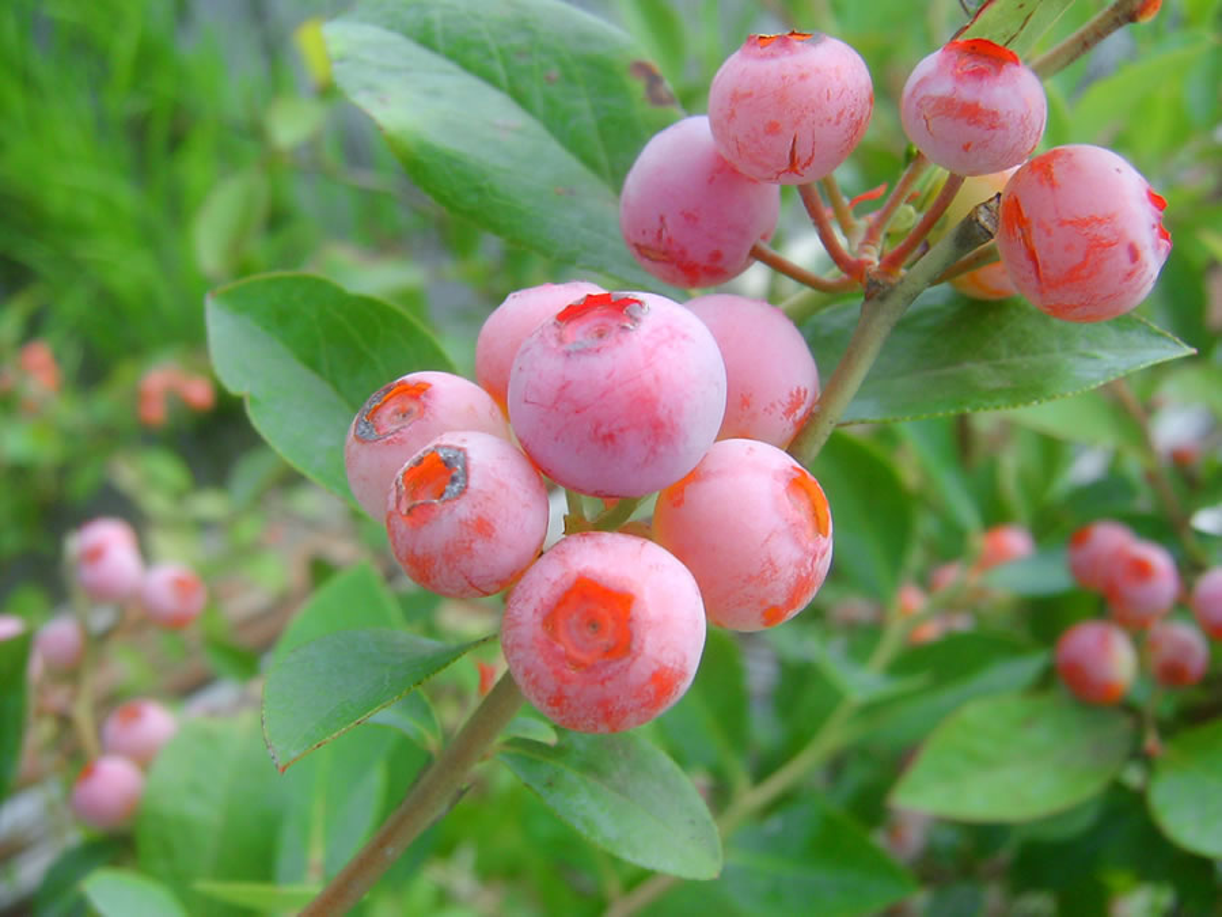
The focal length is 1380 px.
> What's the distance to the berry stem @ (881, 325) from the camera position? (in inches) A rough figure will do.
Roughly 4 in
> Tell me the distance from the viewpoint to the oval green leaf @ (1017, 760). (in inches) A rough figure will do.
Roughly 6 in
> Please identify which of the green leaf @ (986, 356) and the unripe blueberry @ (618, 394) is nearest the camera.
The unripe blueberry
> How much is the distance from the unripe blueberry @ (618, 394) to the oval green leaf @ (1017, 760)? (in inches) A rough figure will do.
Roughly 4 in
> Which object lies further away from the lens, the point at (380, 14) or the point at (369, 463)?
The point at (380, 14)
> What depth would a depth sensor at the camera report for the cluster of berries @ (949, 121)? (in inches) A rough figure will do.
Roughly 3 in
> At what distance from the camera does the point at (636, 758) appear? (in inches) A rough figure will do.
Roughly 4 in
